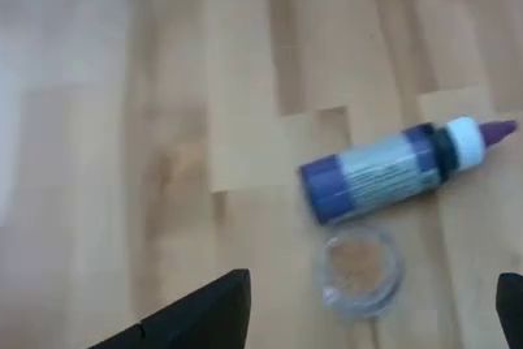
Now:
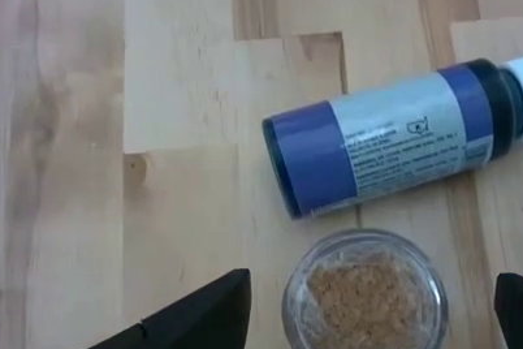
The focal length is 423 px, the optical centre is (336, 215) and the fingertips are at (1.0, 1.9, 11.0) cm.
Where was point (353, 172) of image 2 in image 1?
[352, 195]
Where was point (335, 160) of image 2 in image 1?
[341, 189]
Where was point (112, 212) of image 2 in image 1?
[207, 229]
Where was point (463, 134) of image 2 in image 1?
[418, 169]
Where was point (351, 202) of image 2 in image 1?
[355, 213]
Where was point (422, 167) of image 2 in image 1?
[395, 190]
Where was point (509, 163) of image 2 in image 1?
[456, 184]
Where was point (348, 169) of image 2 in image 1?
[348, 193]
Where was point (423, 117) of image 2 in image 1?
[392, 160]
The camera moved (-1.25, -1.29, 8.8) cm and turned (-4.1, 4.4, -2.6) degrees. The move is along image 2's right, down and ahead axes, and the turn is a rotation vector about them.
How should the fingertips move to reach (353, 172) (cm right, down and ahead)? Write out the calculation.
Match in image 1: (352, 195)
Lens distortion: small
Corrected for the turn = (352, 195) rotated by (4.1, -4.4, 2.6) degrees = (321, 165)
Disparity in x = 321 − 353 = -32 px
Pixels from centre = 321 − 336 = -15 px
Depth = (focal length × move right − pixels from centre × move ahead) / disparity = (423 × (-1.25) − (-15) × 8.8) / (-32) = (-528.75 − (-132)) / (-32) = -396.75 / (-32) = 12.4 cm
Right of the camera = (x − centre x) × depth / focal length = (353 − 336) × 12.4 / 423 = 0.5 cm
Down from the camera = (y − centre y) × depth / focal length = (172 − 215) × 12.4 / 423 = -1.3 cm
From the fingertips = (right, down, depth) − fingertips = (0.5, -1.3, 12.4) − (1.0, 1.9, 11.0) = (-0.5, -3.2, 1.4) cm
Would the fingertips close on that exact spot? no
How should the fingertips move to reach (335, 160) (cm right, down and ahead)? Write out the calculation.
Match in image 1: (341, 189)
Lens distortion: small
Corrected for the turn = (341, 189) rotated by (4.1, -4.4, 2.6) degrees = (310, 158)
Disparity in x = 310 − 335 = -25 px
Pixels from centre = 310 − 336 = -26 px
Depth = (focal length × move right − pixels from centre × move ahead) / disparity = (423 × (-1.25) − (-26) × 8.8) / (-25) = (-528.75 − (-228.8)) / (-25) = -299.95 / (-25) = 12.0 cm
Right of the camera = (x − centre x) × depth / focal length = (335 − 336) × 12.0 / 423 = 0.0 cm
Down from the camera = (y − centre y) × depth / focal length = (160 − 215) × 12.0 / 423 = -1.6 cm
From the fingertips = (right, down, depth) − fingertips = (0.0, -1.6, 12.0) − (1.0, 1.9, 11.0) = (-1.0, -3.5, 1.0) cm
Would the fingertips close on that exact spot? no
